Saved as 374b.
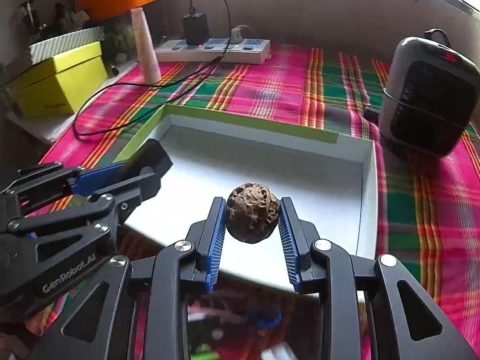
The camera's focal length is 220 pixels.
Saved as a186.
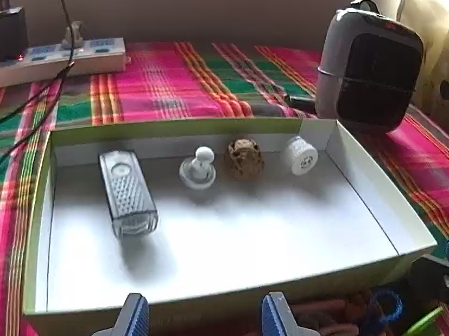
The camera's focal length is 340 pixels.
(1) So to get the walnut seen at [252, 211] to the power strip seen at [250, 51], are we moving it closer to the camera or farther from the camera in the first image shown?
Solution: farther
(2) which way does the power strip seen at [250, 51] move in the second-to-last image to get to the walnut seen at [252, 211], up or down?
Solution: down
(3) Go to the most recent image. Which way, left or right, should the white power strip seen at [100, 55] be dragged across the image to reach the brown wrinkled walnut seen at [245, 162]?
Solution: right
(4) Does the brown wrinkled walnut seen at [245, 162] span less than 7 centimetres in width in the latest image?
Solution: yes
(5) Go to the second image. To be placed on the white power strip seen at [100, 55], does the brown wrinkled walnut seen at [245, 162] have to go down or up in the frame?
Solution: up
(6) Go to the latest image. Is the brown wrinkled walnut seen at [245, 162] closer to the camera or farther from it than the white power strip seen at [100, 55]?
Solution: closer
